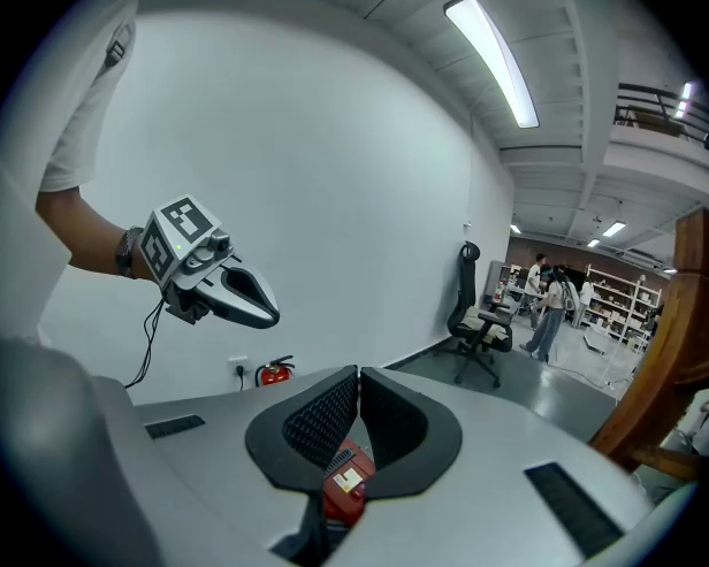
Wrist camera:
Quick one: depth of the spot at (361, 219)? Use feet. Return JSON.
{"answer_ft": 2.8}
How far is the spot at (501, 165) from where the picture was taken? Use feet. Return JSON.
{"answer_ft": 5.4}
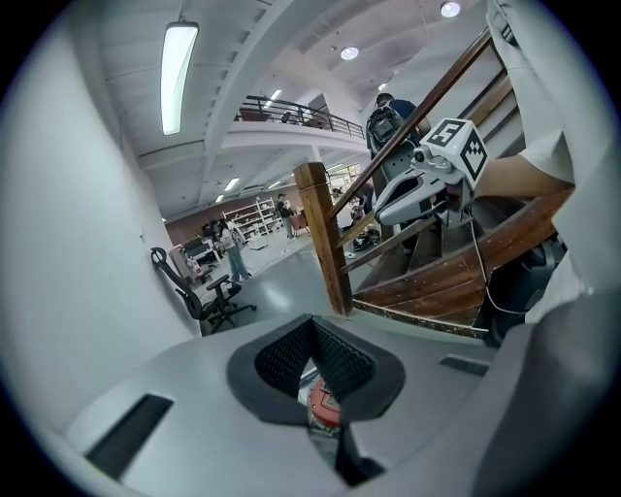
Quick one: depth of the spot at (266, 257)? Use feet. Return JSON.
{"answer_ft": 12.6}
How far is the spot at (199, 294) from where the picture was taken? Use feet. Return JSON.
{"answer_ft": 4.1}
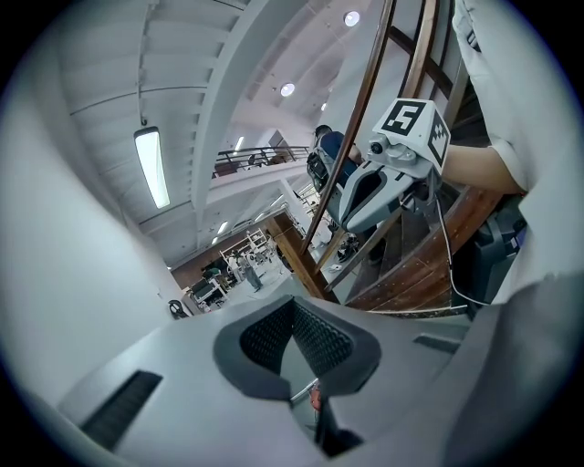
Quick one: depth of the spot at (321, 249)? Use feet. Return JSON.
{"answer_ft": 13.1}
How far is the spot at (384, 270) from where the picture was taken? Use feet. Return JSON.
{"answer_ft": 3.3}
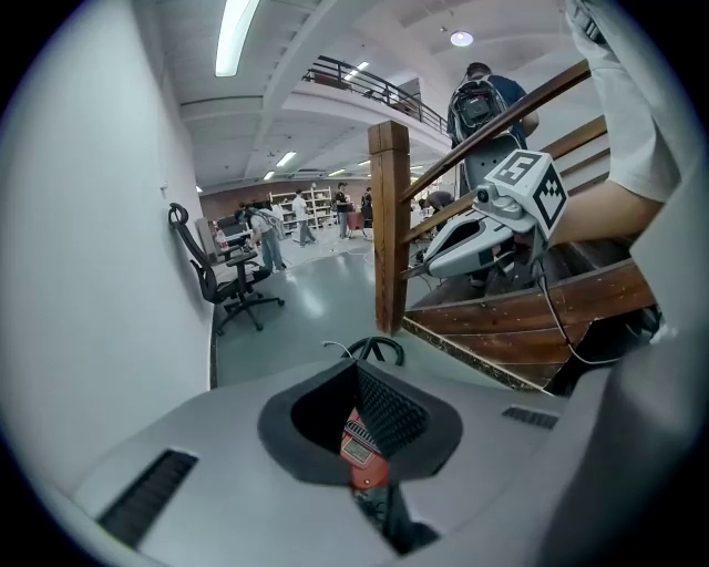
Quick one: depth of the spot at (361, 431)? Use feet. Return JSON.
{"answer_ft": 1.1}
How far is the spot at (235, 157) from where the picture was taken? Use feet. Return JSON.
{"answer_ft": 10.6}
